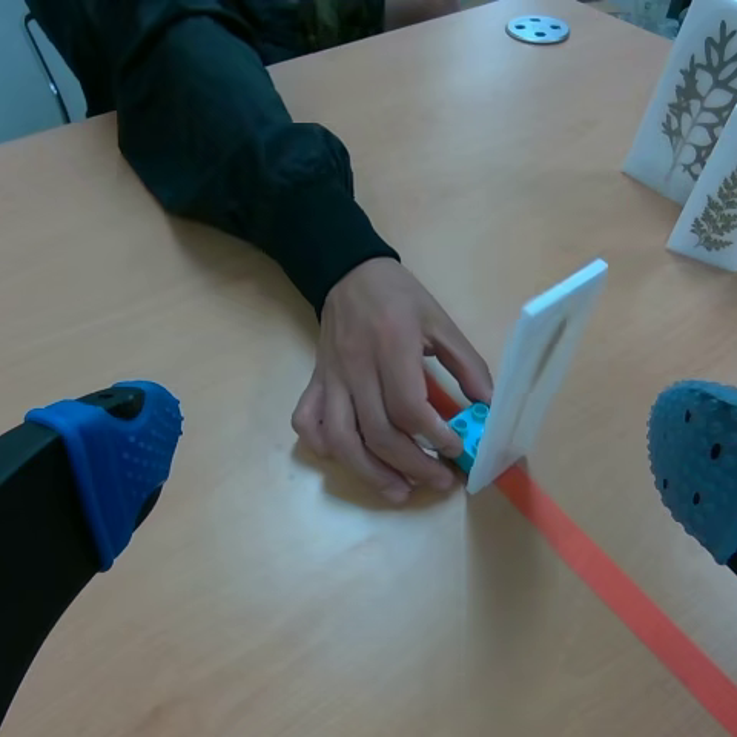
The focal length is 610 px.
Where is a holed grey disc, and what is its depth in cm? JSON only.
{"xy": [539, 28], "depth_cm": 72.8}
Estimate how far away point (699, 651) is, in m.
0.281
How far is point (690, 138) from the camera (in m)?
0.478
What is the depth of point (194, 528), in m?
0.316
